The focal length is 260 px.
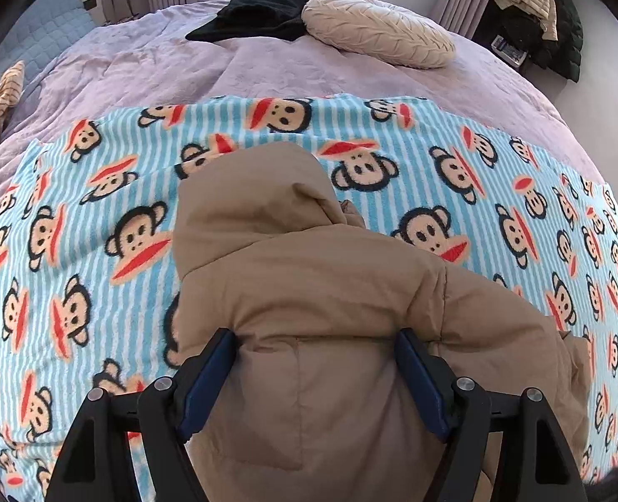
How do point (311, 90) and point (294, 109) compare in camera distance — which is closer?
point (294, 109)

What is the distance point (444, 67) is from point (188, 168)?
0.594m

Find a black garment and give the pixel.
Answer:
[259,16]

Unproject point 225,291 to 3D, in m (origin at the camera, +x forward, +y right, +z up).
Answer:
(0.110, -0.038, -0.018)

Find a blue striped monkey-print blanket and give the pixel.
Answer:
(83, 237)

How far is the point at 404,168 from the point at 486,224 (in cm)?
11.3

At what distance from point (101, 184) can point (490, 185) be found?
18.71 inches

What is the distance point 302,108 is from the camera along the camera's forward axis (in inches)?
10.63

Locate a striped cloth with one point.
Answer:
(0, 100)

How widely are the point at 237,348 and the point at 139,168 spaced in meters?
0.243

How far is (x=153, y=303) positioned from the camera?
18.3cm

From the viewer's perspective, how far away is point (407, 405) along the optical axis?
9.0cm

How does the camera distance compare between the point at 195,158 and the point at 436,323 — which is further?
the point at 195,158

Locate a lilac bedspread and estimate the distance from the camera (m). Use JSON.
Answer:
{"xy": [145, 74], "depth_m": 0.362}

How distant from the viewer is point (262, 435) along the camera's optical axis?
8.5 cm

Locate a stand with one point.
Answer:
(539, 24)

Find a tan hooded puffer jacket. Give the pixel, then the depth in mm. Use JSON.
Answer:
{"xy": [313, 295], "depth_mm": 100}

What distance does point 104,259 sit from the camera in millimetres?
196

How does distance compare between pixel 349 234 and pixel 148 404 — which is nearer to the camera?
pixel 148 404

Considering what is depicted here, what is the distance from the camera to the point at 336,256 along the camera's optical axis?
0.343 ft

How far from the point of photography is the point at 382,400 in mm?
94

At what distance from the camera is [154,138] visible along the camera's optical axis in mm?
242

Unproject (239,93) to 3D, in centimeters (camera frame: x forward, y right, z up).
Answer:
(30.7, -10.0, 22.4)
